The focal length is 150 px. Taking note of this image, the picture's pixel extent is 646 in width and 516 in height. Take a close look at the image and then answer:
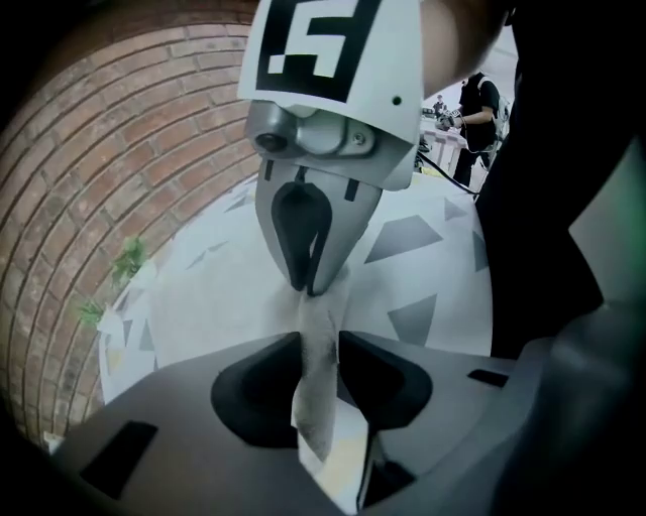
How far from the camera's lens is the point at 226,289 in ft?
0.584

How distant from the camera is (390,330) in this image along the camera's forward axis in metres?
0.122

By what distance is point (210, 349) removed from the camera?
130 mm

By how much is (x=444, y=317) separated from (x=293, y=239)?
16.2 centimetres

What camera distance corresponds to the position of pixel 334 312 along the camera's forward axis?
140mm

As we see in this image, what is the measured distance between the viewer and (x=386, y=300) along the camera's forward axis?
0.458 feet

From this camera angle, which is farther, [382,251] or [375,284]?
[382,251]

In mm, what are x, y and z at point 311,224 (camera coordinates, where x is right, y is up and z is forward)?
(-9, 36, 155)

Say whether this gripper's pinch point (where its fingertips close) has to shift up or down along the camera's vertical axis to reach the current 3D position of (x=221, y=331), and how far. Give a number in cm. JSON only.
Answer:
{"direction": "down", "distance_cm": 2.8}

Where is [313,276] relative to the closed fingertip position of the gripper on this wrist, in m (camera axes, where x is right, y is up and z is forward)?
(-0.013, 0.039, 0.010)

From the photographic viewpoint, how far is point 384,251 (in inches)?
7.00

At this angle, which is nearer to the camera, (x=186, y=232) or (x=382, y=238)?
(x=382, y=238)

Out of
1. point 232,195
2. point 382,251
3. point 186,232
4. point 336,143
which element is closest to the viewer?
point 336,143

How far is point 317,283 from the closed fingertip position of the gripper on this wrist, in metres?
0.036

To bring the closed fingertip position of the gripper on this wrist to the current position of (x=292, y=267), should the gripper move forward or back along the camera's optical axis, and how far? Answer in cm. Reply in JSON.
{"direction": "forward", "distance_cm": 2.3}

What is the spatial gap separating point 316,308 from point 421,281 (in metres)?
0.114

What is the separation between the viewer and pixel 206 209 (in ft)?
1.202

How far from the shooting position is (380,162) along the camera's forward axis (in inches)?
2.65

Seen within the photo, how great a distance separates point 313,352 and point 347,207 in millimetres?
113

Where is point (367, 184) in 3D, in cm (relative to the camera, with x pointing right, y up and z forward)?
(2.7, 4.1, 7.8)

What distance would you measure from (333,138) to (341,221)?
4.7 cm

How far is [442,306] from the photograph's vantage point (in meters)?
0.123

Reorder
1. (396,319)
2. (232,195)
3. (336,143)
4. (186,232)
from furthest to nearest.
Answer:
(232,195) → (186,232) → (396,319) → (336,143)

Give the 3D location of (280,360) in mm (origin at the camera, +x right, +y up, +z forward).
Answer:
(-24, -63, 82)

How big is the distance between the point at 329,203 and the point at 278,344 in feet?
0.326

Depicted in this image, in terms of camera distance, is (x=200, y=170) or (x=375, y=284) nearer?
(x=375, y=284)

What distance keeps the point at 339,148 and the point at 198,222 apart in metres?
0.418
